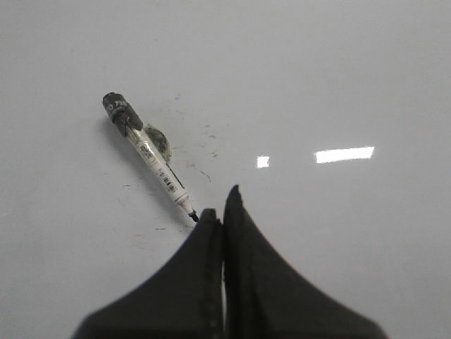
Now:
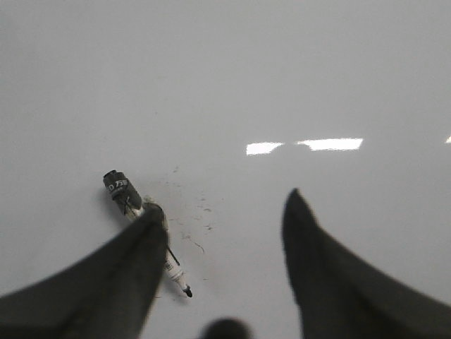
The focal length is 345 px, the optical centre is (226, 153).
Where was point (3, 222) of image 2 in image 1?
[2, 155]
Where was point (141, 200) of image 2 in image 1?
[143, 123]
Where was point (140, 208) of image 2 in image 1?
[141, 130]
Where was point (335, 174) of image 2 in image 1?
[345, 94]
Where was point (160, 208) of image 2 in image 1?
[163, 136]
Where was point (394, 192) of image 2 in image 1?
[410, 109]
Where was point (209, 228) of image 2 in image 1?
[215, 155]
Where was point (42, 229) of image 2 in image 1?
[42, 162]
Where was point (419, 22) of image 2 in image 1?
out of view
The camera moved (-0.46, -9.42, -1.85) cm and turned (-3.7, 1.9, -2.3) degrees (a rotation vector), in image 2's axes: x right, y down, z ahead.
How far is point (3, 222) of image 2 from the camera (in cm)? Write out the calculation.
In image 1: (2, 155)
Lens distortion: small
Without the rotation = (2, 155) rotated by (3.7, -1.9, 2.3) degrees = (-15, 123)
Shift in y = 123 - 222 = -99 px
Pixels from centre = 123 - 153 = -30 px
Depth = (focal length × move down - pixels from centre × move ahead) / shift = (345 × (-9.42) - (-30) × (-1.85)) / (-99) = (-3249.9 - 55.5) / (-99) = -3305.4 / (-99) = 33.4 cm
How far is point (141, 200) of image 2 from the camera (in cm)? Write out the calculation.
In image 1: (143, 123)
Lens distortion: small
Without the rotation = (143, 123) rotated by (3.7, -1.9, 2.3) degrees = (132, 96)
Shift in y = 96 - 200 = -104 px
Pixels from centre = 96 - 153 = -57 px
Depth = (focal length × move down - pixels from centre × move ahead) / shift = (345 × (-9.42) - (-57) × (-1.85)) / (-104) = (-3249.9 - 105.45) / (-104) = -3355.35 / (-104) = 32.3 cm
